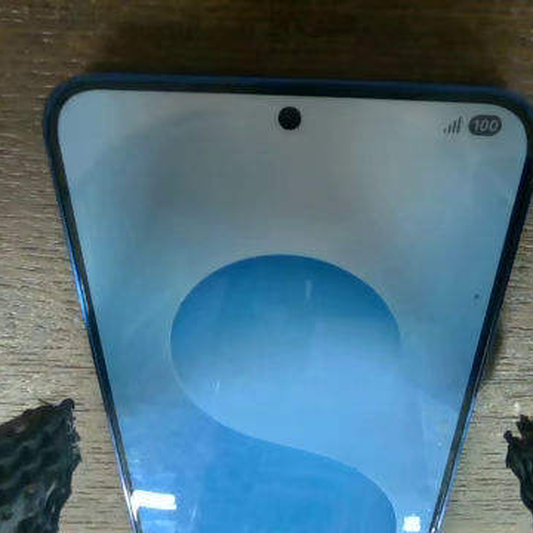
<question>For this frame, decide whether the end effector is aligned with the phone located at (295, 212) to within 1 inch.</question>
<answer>No</answer>
